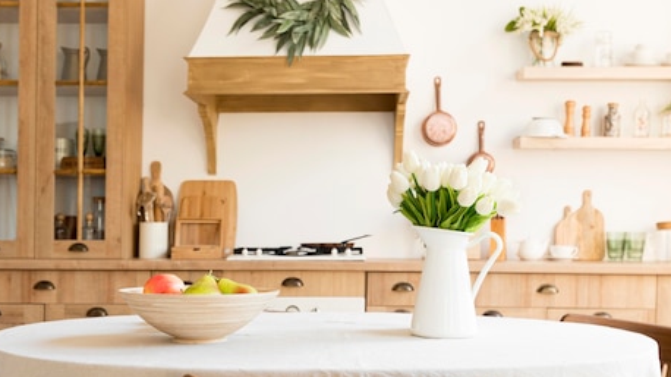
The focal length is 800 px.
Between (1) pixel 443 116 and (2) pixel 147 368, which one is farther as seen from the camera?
(1) pixel 443 116

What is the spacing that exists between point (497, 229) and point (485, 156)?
356 mm

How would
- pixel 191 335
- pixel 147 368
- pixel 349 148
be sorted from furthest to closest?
pixel 349 148, pixel 191 335, pixel 147 368

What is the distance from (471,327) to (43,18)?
8.53 ft

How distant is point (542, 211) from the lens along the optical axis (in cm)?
392

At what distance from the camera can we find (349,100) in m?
3.78

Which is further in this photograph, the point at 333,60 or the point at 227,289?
the point at 333,60

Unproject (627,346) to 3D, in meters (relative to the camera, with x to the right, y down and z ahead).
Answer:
(0.59, 0.32, 1.66)

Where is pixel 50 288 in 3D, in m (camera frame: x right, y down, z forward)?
(-1.20, 0.42, 3.32)

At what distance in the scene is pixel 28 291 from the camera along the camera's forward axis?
3.33m

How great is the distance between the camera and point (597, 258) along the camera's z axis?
3850mm

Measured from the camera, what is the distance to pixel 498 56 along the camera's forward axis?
156 inches

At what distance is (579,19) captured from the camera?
397cm

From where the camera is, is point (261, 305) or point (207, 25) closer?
point (261, 305)

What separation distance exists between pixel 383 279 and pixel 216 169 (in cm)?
108

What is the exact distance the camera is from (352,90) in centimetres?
343

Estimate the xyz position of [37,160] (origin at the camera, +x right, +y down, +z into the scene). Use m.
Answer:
(-1.32, -0.12, 3.50)

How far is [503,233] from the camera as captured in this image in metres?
3.87

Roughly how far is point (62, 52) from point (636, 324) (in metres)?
2.66

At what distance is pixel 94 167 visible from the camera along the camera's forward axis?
353 centimetres

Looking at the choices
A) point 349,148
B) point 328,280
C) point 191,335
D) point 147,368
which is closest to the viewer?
point 147,368

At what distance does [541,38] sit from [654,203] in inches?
37.8

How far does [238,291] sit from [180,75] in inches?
99.9
